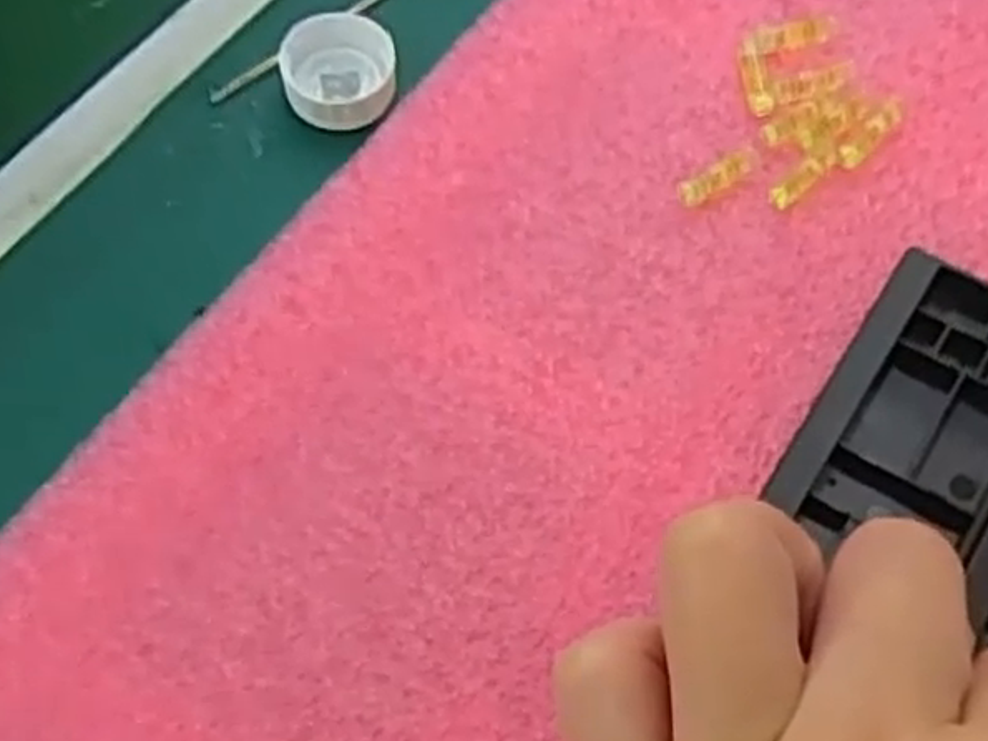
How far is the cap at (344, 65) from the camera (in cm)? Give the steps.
Edges: (337, 12), (337, 134)
Actual span ~ 3.3 cm
Apparent span = 134 - 12 = 122 px
Focal length ~ 1150 px
Distance = focal length * actual span / apparent span = 1150 * 3.3 / 122 = 31.1 cm
